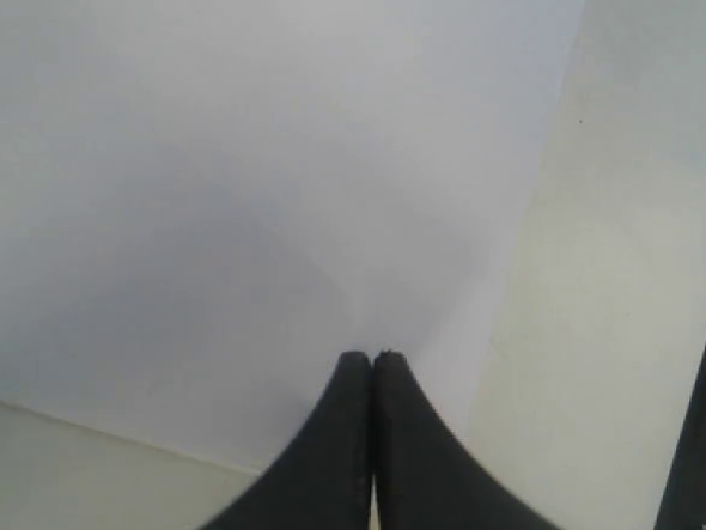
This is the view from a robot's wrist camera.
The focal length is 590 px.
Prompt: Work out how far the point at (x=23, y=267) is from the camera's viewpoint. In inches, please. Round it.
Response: Maybe 4 inches.

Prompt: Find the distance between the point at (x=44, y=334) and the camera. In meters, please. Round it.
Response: The depth is 0.10 meters.

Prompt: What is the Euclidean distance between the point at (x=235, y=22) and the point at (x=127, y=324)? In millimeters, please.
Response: 67 millimeters or so.

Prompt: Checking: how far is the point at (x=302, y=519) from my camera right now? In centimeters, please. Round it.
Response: Roughly 7 centimeters from the viewpoint.

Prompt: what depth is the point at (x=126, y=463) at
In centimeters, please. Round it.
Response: The camera is 11 centimeters from the point at (x=126, y=463).

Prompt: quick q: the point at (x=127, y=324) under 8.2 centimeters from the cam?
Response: no

